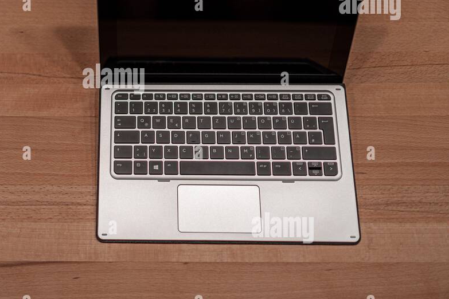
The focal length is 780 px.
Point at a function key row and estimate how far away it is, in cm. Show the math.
Position in the image: (221, 96)
Endpoints: (115, 96), (330, 96)
Span in pixels = 330 − 115 = 215 px
Actual span ≈ 26.1 cm
Distance from the camera = focal length × actual span / span in pixels = 780 × 26.1 / 215 = 94.7 cm
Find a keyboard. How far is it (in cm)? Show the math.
Position in the image: (223, 136)
Endpoints: (111, 136), (335, 136)
Span in pixels = 335 − 111 = 224 px
Actual span ≈ 26.7 cm
Distance from the camera = focal length × actual span / span in pixels = 780 × 26.7 / 224 = 93.0 cm
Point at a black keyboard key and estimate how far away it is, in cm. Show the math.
Position in the image: (218, 168)
Endpoints: (180, 167), (255, 169)
Span in pixels = √((255 − 180)² + (169 − 167)²) = 75 px
Actual span ≈ 8.7 cm
Distance from the camera = focal length × actual span / span in pixels = 780 × 8.7 / 75 = 90.5 cm
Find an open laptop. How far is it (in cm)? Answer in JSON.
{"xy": [225, 89], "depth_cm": 95.2}
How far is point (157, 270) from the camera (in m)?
0.88
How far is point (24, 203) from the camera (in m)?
0.91
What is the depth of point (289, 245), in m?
0.88
